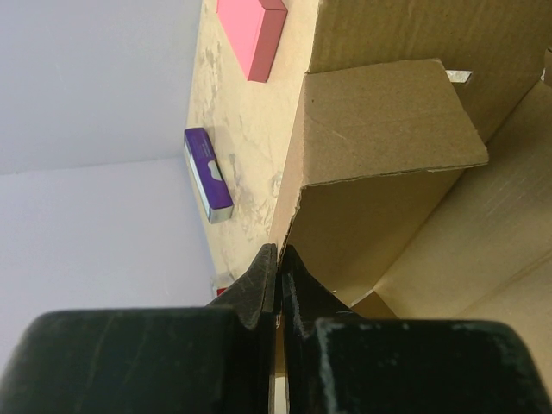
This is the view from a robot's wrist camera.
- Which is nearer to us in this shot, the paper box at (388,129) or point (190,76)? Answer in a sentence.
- I'd say the paper box at (388,129).
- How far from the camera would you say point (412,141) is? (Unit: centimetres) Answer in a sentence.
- Point (412,141) sits about 9.0cm away.
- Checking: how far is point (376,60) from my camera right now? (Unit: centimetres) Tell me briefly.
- Approximately 10.6cm.
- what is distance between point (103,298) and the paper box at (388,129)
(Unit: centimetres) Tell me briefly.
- About 80.5cm apart.
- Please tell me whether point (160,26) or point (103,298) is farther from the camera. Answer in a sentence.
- That's point (103,298).
